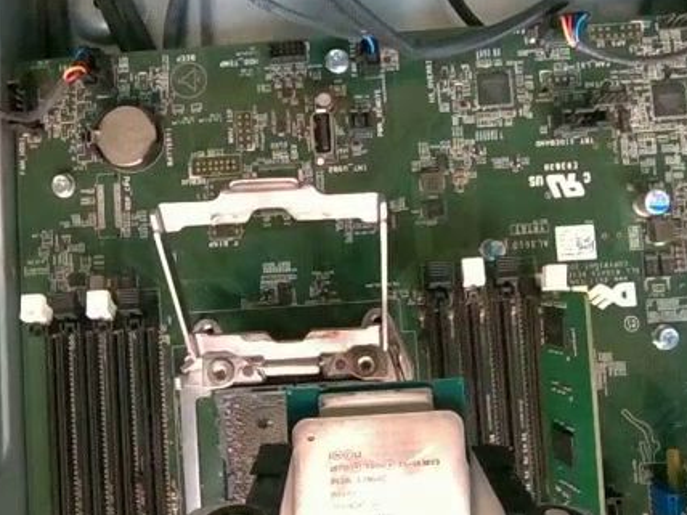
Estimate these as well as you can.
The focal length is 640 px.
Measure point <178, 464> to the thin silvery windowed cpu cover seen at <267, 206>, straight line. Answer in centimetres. Straight line: 8.8 cm.
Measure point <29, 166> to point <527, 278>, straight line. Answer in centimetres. Straight line: 16.8 cm.
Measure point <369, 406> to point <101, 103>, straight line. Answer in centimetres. Straight line: 13.6 cm.
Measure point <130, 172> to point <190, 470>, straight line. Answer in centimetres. Straight line: 10.0 cm.
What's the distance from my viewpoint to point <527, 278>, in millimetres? Estimated at 201 mm.
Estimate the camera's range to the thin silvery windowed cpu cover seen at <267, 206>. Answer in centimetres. Somewhere near 20.8 cm.
